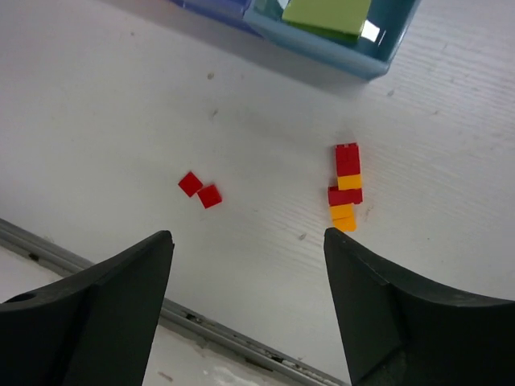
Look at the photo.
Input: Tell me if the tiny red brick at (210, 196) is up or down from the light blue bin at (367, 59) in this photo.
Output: Down.
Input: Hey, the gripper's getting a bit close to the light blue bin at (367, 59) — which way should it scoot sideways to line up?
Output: Right.
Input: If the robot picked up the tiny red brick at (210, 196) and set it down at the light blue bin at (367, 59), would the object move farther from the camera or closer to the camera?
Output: Closer.
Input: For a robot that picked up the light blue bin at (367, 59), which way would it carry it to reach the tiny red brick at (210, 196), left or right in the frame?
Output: Left.
